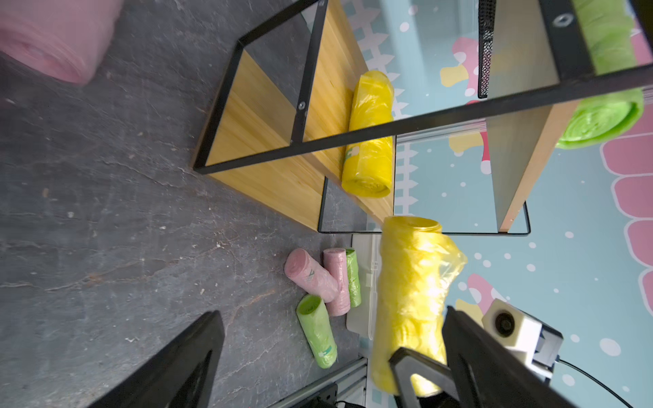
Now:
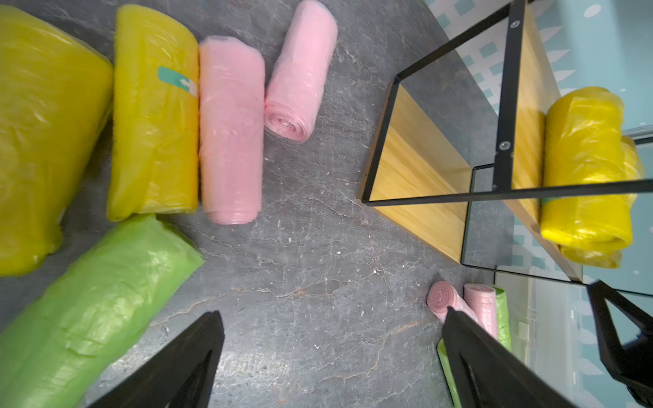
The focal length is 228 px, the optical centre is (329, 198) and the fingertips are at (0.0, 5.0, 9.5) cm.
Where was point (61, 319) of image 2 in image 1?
out of view
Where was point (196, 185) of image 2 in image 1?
out of view
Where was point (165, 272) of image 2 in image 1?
out of view
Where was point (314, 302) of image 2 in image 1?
[122, 289]
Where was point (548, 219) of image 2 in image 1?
[344, 173]
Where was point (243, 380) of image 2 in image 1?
out of view
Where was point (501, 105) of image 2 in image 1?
[305, 72]
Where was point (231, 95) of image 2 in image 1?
out of view
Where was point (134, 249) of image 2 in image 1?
out of view
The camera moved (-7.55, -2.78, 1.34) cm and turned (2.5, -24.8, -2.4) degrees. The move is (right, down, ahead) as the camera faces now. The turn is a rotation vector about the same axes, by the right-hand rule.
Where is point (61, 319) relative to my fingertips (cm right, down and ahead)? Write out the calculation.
In image 1: out of view, so can't triangulate
Depth by eye ≈ 12.3 cm
Right of the camera ≈ -14.5 cm
Down from the camera ≈ 6.1 cm
Offset = (right, down, depth) - fingertips = (-14.5, 6.1, 12.3) - (0.0, 5.0, 9.5) = (-14.5, 1.1, 2.8) cm
Would closing now pinch that exact spot? no
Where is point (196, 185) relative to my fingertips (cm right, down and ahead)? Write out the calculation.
In image 1: out of view, so can't triangulate
Depth by eye ≈ 17.6 cm
Right of the camera = (x - centre x) * depth / focal length = (196 - 329) * 17.6 / 228 = -10.3 cm
Down from the camera = (y - centre y) * depth / focal length = (185 - 198) * 17.6 / 228 = -1.0 cm
Offset = (right, down, depth) - fingertips = (-10.3, -1.0, 17.6) - (0.0, 5.0, 9.5) = (-10.3, -6.0, 8.1) cm
Would closing now pinch that exact spot? no
